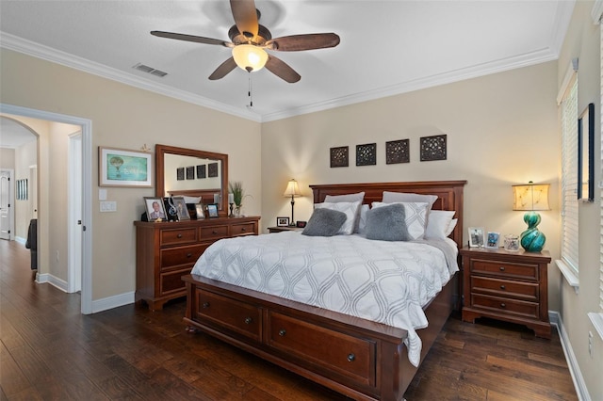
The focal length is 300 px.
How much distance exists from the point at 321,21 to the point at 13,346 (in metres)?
3.77

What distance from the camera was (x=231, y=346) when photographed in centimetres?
249

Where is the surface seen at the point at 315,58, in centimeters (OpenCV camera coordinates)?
(15, -153, 321)

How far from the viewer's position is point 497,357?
7.63 ft

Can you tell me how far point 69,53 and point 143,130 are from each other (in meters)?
1.03

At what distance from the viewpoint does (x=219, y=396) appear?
1862 mm

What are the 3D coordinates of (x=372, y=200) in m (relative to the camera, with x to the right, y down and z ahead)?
(0.98, -0.01, 4.10)

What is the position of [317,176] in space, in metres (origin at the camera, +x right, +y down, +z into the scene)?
(0.27, -0.39, 4.82)

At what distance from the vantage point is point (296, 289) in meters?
2.08

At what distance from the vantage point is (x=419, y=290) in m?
1.86

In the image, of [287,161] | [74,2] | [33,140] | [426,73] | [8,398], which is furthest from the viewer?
[33,140]

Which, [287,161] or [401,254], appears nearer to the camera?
[401,254]

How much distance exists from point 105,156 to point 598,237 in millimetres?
4278

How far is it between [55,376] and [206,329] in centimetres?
104

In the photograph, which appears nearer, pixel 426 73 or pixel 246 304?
pixel 246 304

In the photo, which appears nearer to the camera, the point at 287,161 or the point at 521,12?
the point at 521,12

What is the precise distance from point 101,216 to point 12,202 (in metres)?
8.07

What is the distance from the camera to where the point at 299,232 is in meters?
3.77

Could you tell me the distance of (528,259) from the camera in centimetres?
272

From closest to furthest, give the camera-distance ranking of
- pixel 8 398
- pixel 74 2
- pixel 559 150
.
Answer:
pixel 8 398, pixel 74 2, pixel 559 150

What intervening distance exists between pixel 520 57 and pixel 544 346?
2.83 meters

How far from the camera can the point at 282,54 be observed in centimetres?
310

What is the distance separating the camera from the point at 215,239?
159 inches
